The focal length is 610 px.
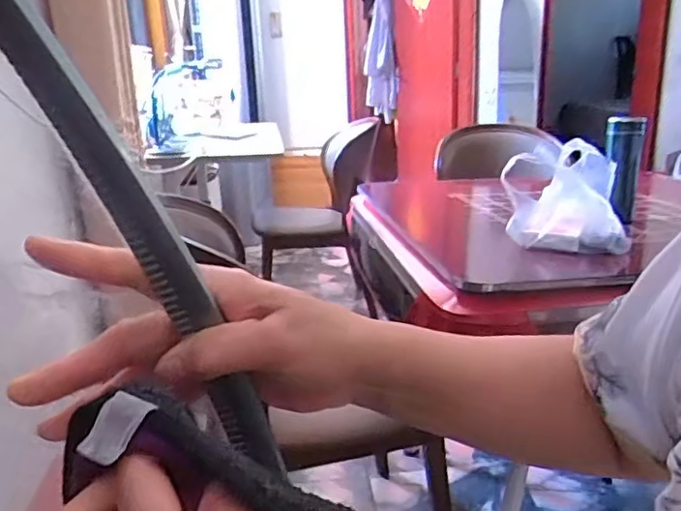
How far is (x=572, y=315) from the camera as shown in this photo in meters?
0.880

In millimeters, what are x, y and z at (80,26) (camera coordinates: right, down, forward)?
(-797, -702, 1872)

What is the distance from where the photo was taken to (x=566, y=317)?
88.3 cm

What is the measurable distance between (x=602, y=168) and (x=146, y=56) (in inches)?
81.54

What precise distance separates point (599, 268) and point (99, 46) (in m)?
1.660

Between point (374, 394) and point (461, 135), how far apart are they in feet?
6.363

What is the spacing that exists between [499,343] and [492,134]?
192.2 cm

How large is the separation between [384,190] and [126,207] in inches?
60.92

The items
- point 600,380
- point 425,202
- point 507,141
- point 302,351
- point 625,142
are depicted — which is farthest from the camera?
point 507,141

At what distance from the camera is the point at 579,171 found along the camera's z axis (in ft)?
3.727

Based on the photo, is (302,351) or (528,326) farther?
(528,326)

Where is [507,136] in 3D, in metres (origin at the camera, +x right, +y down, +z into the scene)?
(0.600, -0.426, 2.195)

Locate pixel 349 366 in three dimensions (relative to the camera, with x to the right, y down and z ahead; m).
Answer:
(0.005, 0.057, 0.314)

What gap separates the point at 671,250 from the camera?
0.329 m

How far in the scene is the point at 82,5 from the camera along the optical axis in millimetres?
1792

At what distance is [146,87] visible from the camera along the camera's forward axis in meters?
2.488

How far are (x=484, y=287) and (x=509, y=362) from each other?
513 millimetres

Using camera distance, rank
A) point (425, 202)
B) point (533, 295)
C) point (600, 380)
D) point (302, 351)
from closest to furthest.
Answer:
point (302, 351)
point (600, 380)
point (533, 295)
point (425, 202)

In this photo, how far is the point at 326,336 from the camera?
0.991 feet

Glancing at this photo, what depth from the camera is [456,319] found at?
35.17 inches

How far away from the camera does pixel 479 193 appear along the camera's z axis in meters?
1.600

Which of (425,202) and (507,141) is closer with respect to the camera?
(425,202)

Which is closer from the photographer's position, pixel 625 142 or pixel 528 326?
pixel 528 326
